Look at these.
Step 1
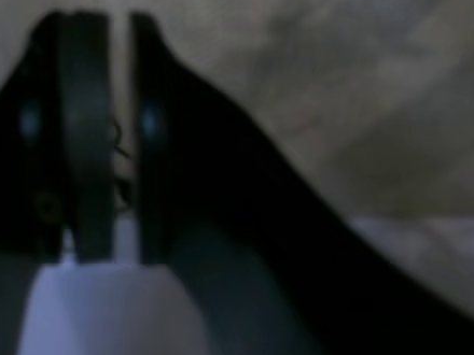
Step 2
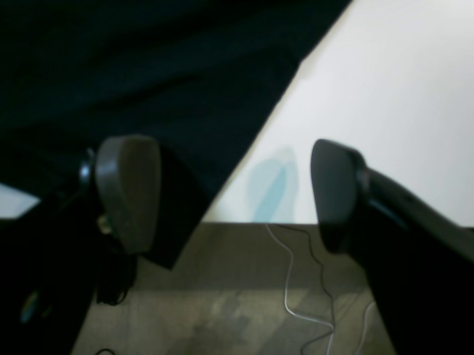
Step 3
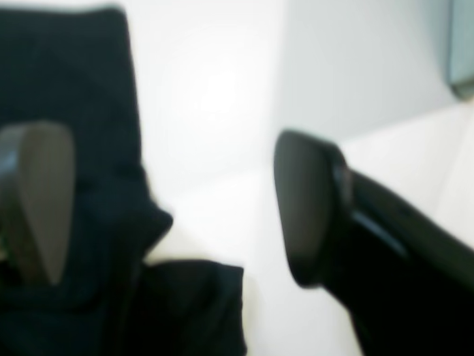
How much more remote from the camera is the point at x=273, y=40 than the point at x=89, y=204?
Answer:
~2.3 inches
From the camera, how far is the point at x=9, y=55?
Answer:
~6.9 inches
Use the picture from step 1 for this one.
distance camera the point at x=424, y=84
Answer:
~35.7 inches
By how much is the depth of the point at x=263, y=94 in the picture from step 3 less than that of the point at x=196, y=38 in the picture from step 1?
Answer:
22.3 inches
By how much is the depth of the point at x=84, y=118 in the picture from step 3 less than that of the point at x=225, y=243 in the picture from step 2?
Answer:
29.7 inches
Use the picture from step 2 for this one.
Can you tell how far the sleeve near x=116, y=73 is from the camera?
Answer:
~4.4 inches
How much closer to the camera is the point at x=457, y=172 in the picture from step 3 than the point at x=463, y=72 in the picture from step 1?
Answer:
23.9 inches
